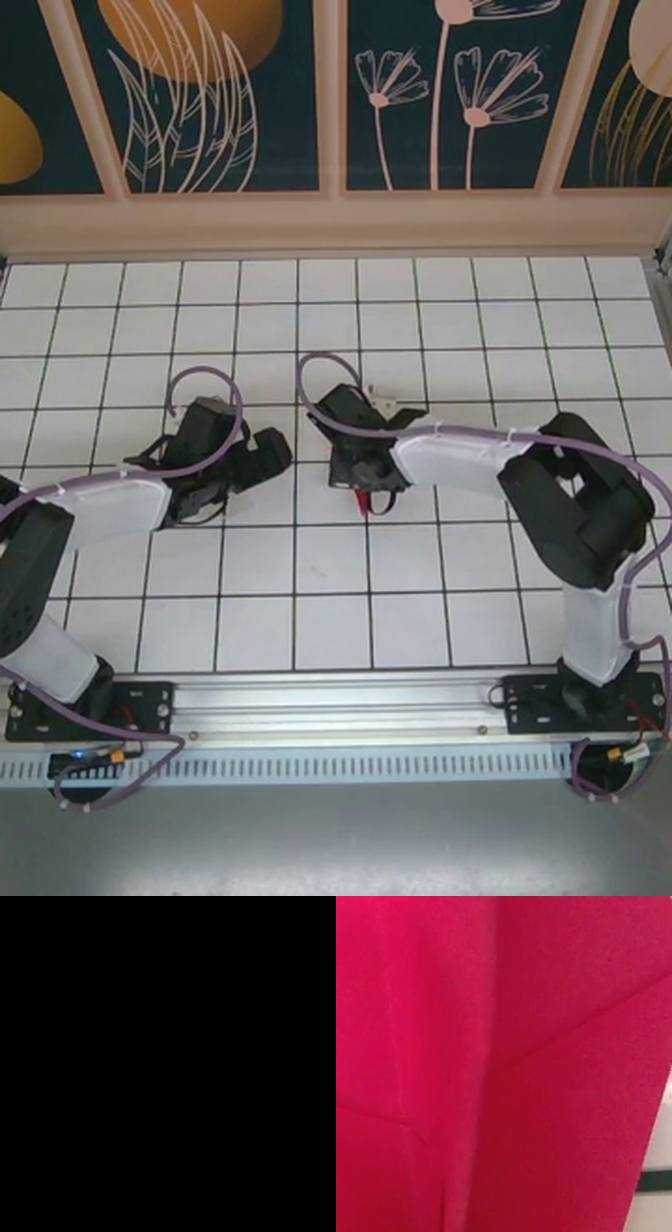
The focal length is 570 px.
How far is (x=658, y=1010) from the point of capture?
9.3cm

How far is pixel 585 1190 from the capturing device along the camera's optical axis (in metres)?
0.094

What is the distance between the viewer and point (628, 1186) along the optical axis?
94mm

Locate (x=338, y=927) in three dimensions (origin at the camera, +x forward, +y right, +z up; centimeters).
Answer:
(9.3, -2.8, 2.3)

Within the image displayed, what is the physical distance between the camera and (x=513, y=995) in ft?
0.305

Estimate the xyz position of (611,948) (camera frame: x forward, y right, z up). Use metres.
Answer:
(0.093, 0.016, 0.018)

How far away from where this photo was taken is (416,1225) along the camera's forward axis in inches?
3.73

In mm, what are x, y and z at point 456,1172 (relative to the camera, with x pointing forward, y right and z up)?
(93, -8, -18)

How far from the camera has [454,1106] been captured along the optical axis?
93mm

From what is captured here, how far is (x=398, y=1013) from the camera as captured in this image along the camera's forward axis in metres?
0.094

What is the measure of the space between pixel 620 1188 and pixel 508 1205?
1.8cm

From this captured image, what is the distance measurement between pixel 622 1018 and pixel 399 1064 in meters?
0.037

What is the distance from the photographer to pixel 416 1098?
9.5 centimetres

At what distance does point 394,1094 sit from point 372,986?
1.8 cm

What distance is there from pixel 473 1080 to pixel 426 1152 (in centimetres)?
1.5

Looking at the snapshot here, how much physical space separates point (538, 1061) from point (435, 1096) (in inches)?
0.70

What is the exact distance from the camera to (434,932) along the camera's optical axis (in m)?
0.093
